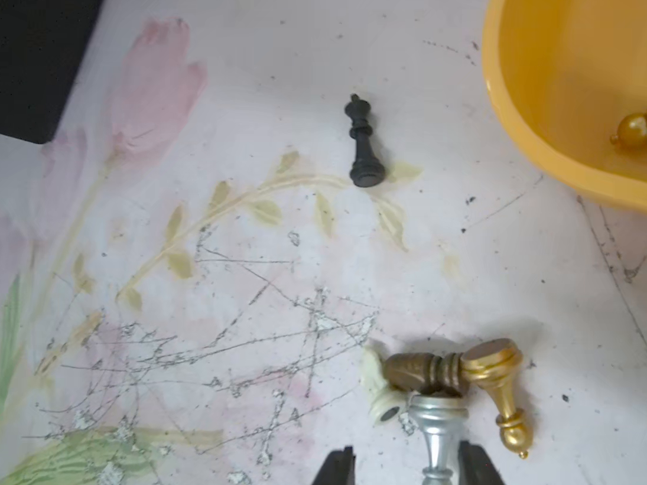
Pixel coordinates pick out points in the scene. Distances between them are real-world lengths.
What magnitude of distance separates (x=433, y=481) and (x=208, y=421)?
15.2cm

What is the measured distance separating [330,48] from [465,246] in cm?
14.1

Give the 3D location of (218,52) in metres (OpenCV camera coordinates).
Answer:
(-0.070, -0.126, 0.301)

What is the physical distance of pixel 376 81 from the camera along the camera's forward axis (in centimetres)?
21.8

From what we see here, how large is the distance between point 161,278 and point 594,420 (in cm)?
27.2

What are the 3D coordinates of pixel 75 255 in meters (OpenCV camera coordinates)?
(-0.197, 0.010, 0.370)

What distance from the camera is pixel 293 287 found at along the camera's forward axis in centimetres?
23.2

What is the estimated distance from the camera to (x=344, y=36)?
0.236 m

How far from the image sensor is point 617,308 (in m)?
0.136

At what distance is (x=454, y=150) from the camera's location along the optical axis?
186 millimetres

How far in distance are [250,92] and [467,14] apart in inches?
5.76

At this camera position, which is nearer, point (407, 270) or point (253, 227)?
point (407, 270)

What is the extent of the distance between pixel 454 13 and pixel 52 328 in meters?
0.378

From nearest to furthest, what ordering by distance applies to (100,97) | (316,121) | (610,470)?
(610,470) < (316,121) < (100,97)

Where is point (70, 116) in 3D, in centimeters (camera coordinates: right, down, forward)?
(-22.2, -10.6, 41.0)

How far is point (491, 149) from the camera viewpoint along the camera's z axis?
0.573ft

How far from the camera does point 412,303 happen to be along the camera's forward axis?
0.618 ft

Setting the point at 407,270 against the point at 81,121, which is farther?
the point at 81,121

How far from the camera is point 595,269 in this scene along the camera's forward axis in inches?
5.61

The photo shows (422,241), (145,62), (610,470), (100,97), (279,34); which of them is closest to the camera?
(610,470)

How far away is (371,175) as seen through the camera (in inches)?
7.75

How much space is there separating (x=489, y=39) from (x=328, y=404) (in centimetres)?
17.2

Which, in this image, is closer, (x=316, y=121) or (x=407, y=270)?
(x=407, y=270)
